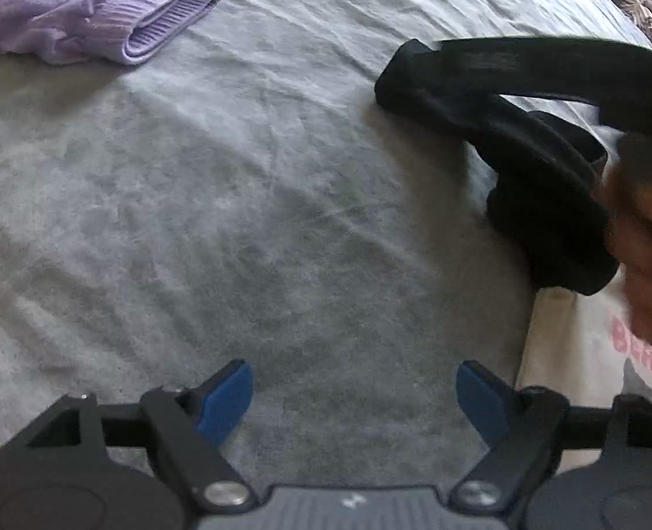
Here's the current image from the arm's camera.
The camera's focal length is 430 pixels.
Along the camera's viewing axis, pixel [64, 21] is 0.15 m out.
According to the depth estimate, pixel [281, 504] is 0.06 m from the camera.
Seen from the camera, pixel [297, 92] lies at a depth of 0.22 m.
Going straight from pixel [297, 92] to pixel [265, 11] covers 0.07 m.
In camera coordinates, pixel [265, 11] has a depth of 0.24 m.
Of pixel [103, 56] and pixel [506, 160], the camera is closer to pixel [103, 56].
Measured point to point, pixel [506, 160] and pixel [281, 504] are 0.21 m apart.
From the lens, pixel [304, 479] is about 0.15 m away.
